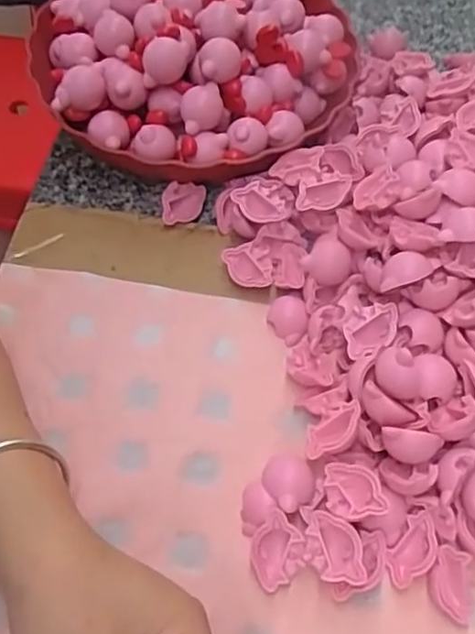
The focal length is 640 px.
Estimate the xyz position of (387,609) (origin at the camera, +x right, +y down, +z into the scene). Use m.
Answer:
(0.076, 0.148, 0.336)

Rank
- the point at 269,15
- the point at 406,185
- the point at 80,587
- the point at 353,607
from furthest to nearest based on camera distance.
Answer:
the point at 269,15 → the point at 406,185 → the point at 353,607 → the point at 80,587

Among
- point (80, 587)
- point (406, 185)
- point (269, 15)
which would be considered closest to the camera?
point (80, 587)

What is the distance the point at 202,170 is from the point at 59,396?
0.558 ft

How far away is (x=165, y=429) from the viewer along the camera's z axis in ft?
1.22

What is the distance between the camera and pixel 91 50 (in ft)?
1.49

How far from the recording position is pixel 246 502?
1.157ft

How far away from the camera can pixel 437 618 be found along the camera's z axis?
336 millimetres

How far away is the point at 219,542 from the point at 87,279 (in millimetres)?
180

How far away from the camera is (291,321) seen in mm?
403

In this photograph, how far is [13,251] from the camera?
421 mm

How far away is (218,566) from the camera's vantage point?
340 mm

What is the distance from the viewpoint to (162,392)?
14.99 inches

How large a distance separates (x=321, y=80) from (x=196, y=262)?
6.58 inches

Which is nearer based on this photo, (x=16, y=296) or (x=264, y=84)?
(x=16, y=296)

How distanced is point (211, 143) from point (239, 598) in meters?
0.27

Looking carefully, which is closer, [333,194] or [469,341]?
[469,341]

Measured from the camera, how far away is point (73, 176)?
463 millimetres

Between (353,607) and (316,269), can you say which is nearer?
(353,607)

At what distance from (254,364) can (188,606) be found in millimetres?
161

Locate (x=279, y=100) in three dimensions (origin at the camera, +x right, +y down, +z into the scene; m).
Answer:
(0.030, -0.155, 0.456)

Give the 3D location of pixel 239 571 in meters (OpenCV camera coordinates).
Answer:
(0.001, 0.131, 0.339)

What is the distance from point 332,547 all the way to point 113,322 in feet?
0.59
